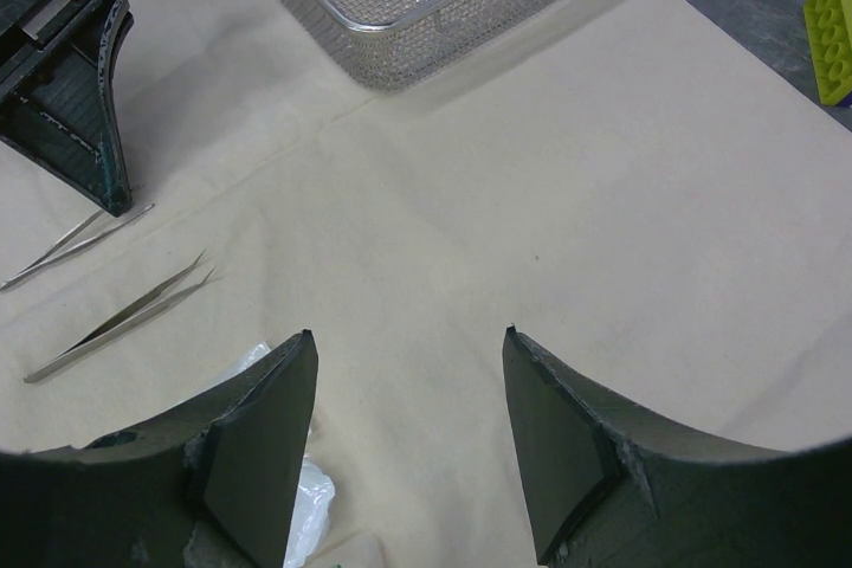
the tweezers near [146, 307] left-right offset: 15.6 centimetres to the left
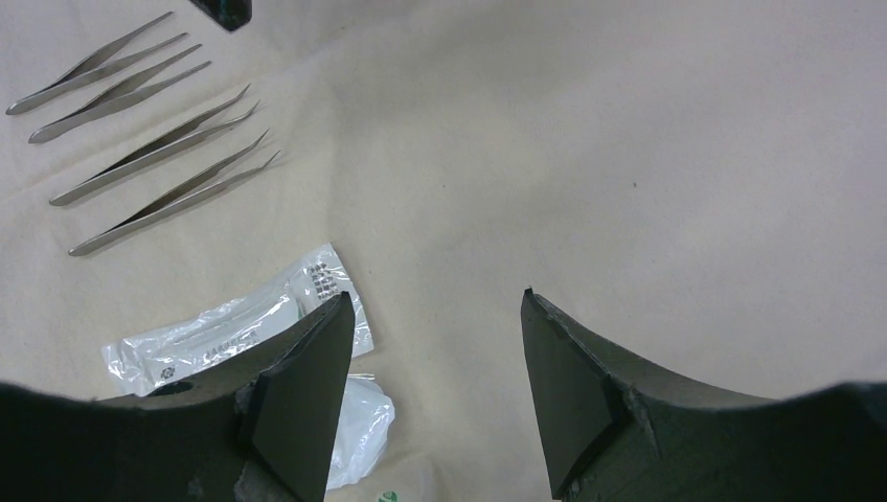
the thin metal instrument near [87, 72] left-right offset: 19.1 centimetres to the left
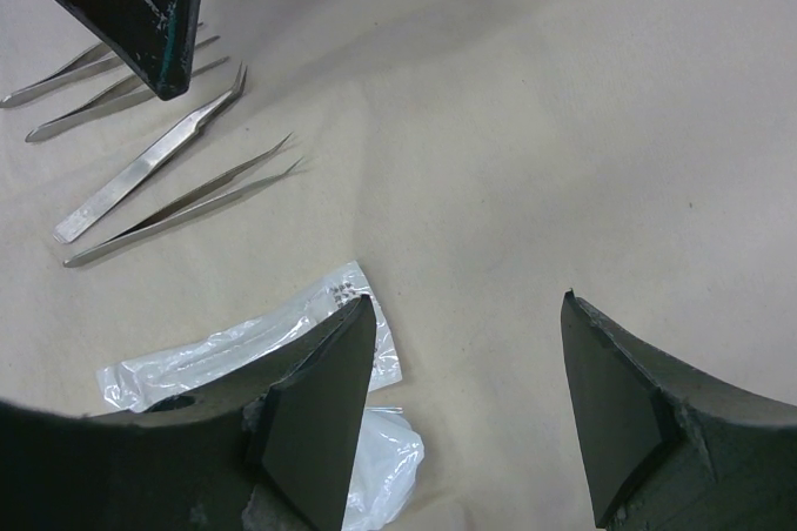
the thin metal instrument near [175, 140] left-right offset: 14.4 centimetres to the left
